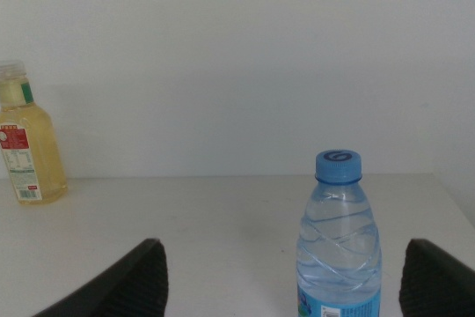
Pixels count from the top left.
Q: Need the left-right offset of the bottle at pixel 338,254 wrt the fingertips.
A) 4.4 centimetres left
B) 4.4 centimetres right
A: B) 4.4 centimetres right
Q: How far off is the bottle at pixel 338,254 from whoever took this picture?
A) 27.7 centimetres
B) 50.1 centimetres
C) 163.9 centimetres
D) 90.6 centimetres
A: A) 27.7 centimetres
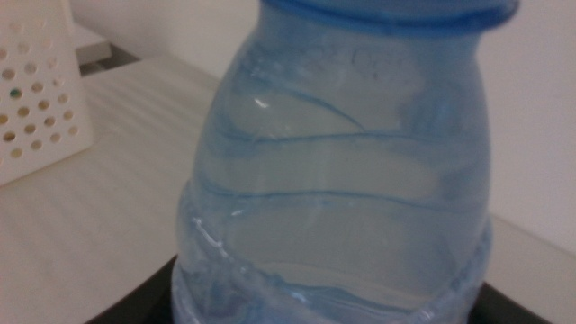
Q: Need the left-right offset of the white basket at pixel 45,120 wrt the fingertips.
A) 20.3 centimetres left
B) 20.3 centimetres right
A: A) 20.3 centimetres left
Q: How far off is the bottle at pixel 333,230 from whoever took this picture?
A) 14.8 centimetres
B) 35.0 centimetres
C) 22.8 centimetres
D) 53.7 centimetres
A: B) 35.0 centimetres
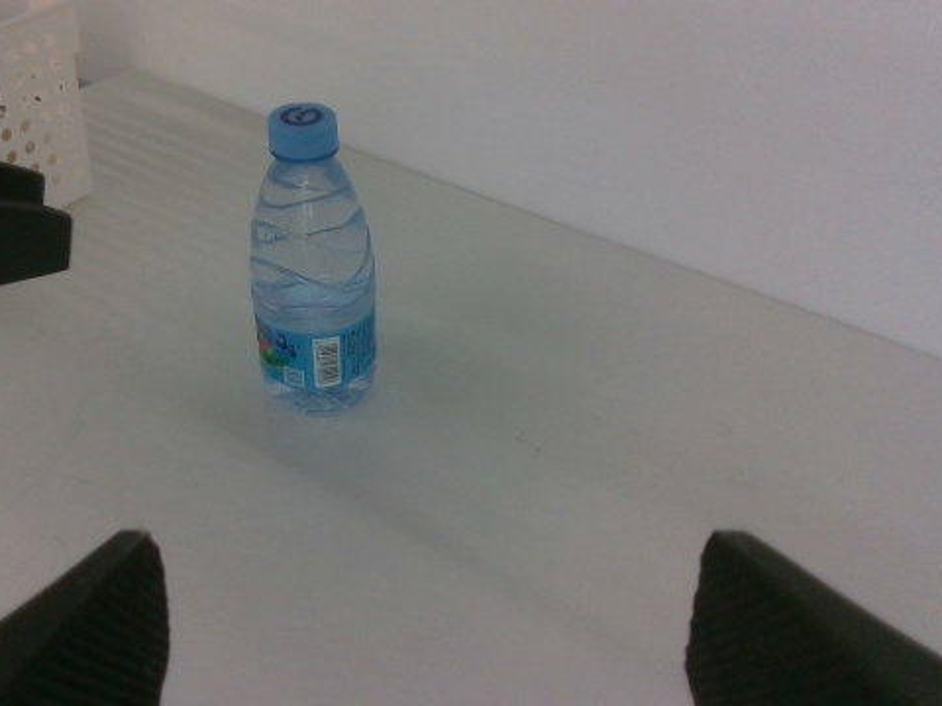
Q: Need the left-right offset of the bottle at pixel 311,232 wrt the fingertips.
A) 4.2 centimetres right
B) 4.2 centimetres left
A: B) 4.2 centimetres left
Q: How far off is the bottle at pixel 311,232 from whoever took this picture?
A) 40.4 centimetres
B) 24.2 centimetres
A: A) 40.4 centimetres
